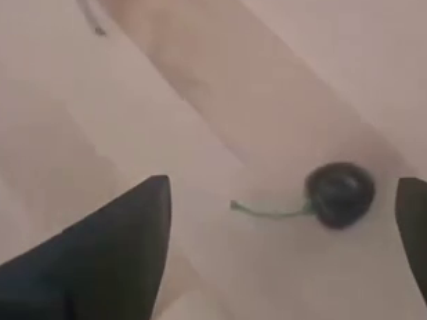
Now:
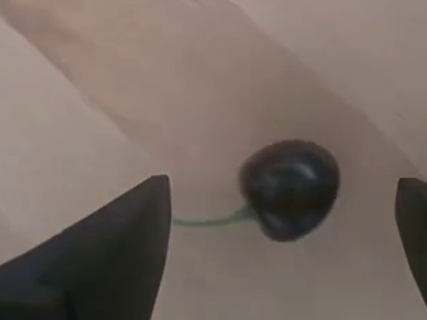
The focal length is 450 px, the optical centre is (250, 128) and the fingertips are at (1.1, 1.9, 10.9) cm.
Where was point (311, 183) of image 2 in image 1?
[354, 190]
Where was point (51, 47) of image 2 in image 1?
[186, 90]
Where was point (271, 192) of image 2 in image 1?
[326, 195]
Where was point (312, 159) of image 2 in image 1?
[356, 174]
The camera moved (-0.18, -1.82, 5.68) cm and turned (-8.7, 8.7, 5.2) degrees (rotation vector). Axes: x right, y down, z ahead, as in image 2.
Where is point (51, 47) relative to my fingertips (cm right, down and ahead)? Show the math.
Match in image 1: (186, 90)
Lens distortion: small
Corrected for the turn = (186, 90) rotated by (8.7, -8.7, -5.2) degrees = (105, 27)
Shift in x = 105 - 51 = 54 px
Pixels from centre = 105 - 250 = -145 px
Depth = (focal length * move right - pixels from centre * move ahead) / shift = (450 * (-0.18) - (-145) * 5.68) / 54 = (-81 - (-823.6)) / 54 = 742.6 / 54 = 13.8 cm
Right of the camera = (x - centre x) * depth / focal length = (51 - 250) * 13.8 / 450 = -6.1 cm
Down from the camera = (y - centre y) * depth / focal length = (47 - 128) * 13.8 / 450 = -2.5 cm
Offset = (right, down, depth) - fingertips = (-6.1, -2.5, 13.8) - (1.1, 1.9, 10.9) = (-7.2, -4.4, 2.9) cm
Between the fingers? no
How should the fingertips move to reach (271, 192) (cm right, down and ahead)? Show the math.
Match in image 1: (326, 195)
Lens distortion: small
Corrected for the turn = (326, 195) rotated by (8.7, -8.7, -5.2) degrees = (259, 122)
Shift in y = 122 - 192 = -70 px
Pixels from centre = 122 - 128 = -6 px
Depth = (focal length * move down - pixels from centre * move ahead) / shift = (450 * (-1.82) - (-6) * 5.68) / (-70) = (-819 - (-34.08)) / (-70) = -784.92 / (-70) = 11.2 cm
Right of the camera = (x - centre x) * depth / focal length = (271 - 250) * 11.2 / 450 = 0.5 cm
Down from the camera = (y - centre y) * depth / focal length = (192 - 128) * 11.2 / 450 = 1.6 cm
Offset = (right, down, depth) - fingertips = (0.5, 1.6, 11.2) - (1.1, 1.9, 10.9) = (-0.6, -0.3, 0.3) cm
Between the fingers? yes
